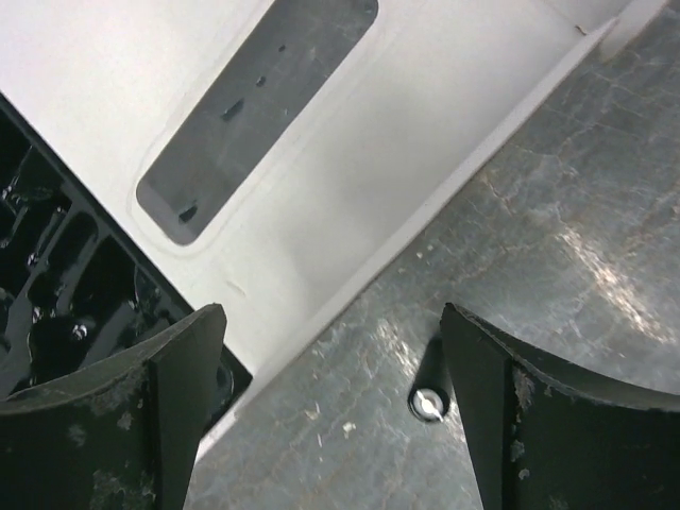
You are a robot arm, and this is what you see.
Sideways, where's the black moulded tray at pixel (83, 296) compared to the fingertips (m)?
left by 0.153m
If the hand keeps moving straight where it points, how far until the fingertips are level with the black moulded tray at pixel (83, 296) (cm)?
around 6.4cm
